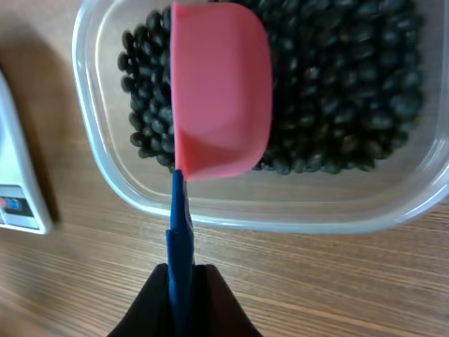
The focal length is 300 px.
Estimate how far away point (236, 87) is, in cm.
12.7
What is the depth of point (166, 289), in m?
0.076
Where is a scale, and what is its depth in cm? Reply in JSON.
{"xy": [0, 191], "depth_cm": 33.7}
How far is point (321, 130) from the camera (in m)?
0.133
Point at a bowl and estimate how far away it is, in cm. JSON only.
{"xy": [306, 214], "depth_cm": 12.0}
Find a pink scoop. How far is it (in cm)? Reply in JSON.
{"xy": [221, 66], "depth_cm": 12.6}
